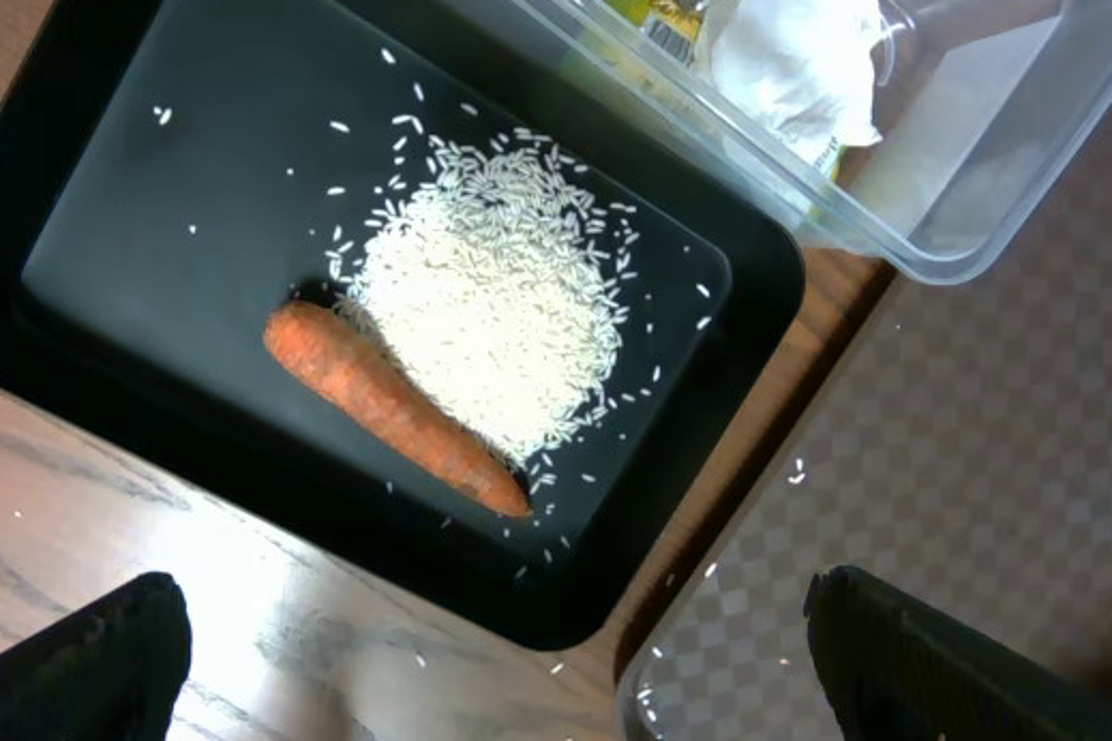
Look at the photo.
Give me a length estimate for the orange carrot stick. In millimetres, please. 127 mm, roughly.
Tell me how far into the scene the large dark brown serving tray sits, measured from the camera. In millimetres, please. It's about 266 mm away.
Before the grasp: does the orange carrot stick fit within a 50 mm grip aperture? yes
